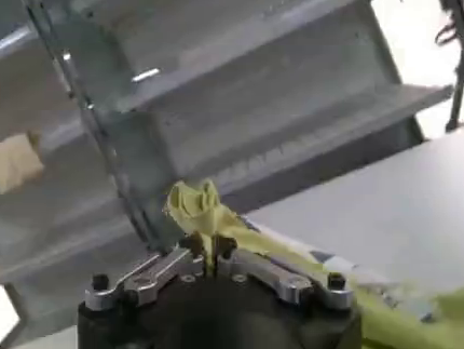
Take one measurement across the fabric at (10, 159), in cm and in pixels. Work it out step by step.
Real size ≈ 15.5 cm
Endpoints: (1, 141), (23, 182)
Apparent size = √((23 − 1)² + (182 − 141)²) = 47 px
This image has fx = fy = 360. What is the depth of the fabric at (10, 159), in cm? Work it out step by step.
Distance = focal length × real size / apparent size = 360 × 15.5 / 47 = 118.7 cm
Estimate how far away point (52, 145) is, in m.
1.168
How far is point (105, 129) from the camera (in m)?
1.022
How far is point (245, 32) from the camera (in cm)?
138.4
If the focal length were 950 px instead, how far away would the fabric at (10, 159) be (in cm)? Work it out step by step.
Distance = focal length × real size / apparent size = 950 × 15.5 / 47 = 313.3 cm
